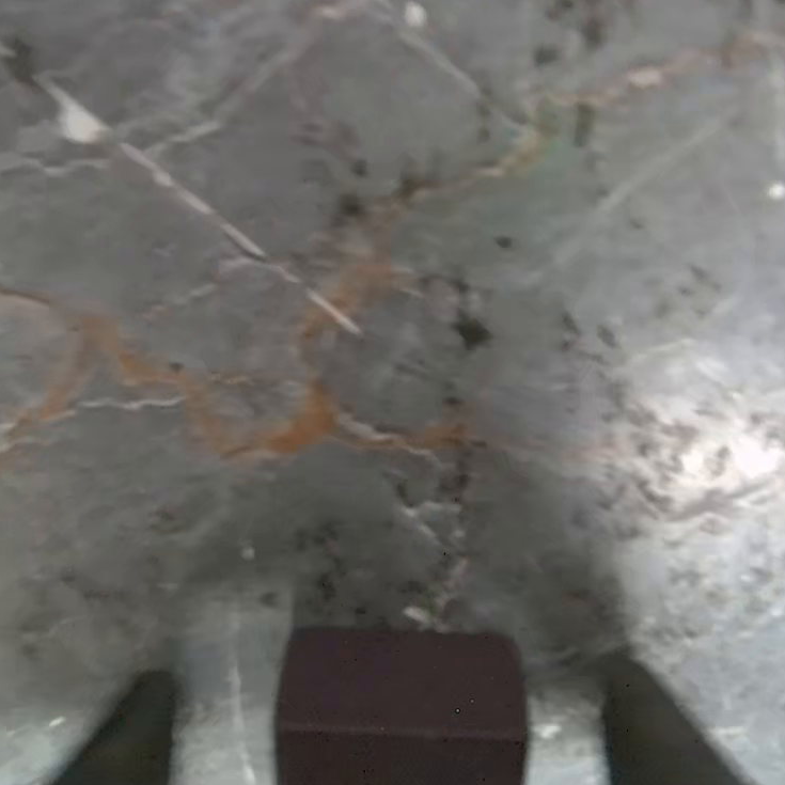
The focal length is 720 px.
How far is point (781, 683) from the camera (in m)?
0.095
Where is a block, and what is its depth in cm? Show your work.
Position in the image: (402, 708)
Opposite edges: (277, 774), (523, 783)
Apparent size = √((523 - 277)² + (783 - 774)²) = 246 px
True size ≈ 2.8 cm
Distance from the camera = focal length · true size / apparent size = 720 · 2.8 / 246 = 8.2 cm
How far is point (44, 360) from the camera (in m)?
0.083
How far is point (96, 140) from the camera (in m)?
0.076
